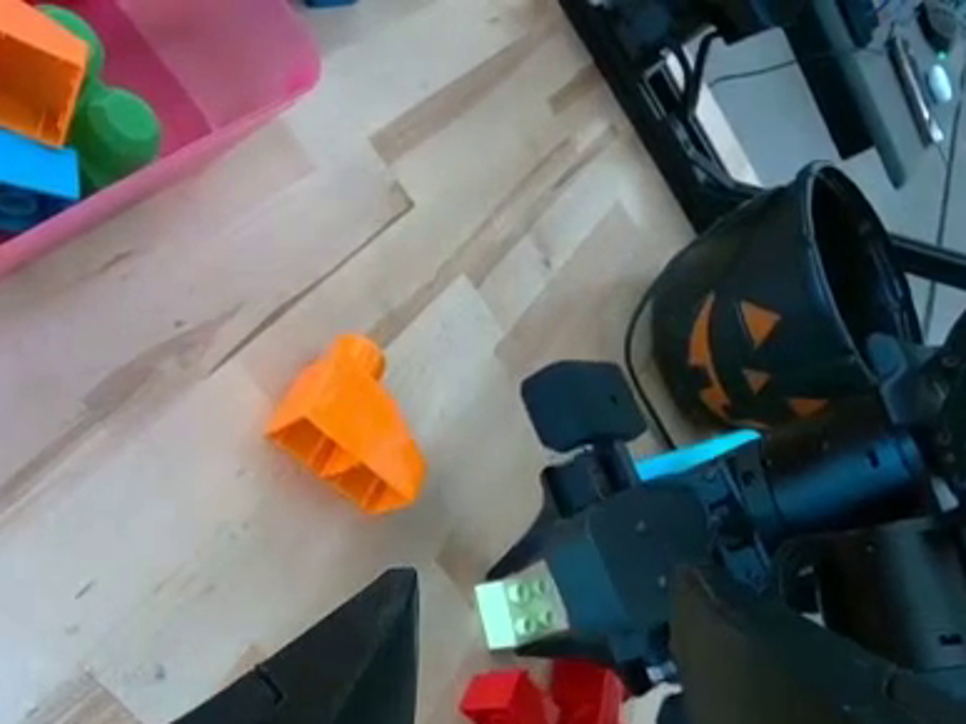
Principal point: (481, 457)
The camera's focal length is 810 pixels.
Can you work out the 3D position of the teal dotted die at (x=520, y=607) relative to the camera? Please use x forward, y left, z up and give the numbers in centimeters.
[38.6, -1.9, -7.2]
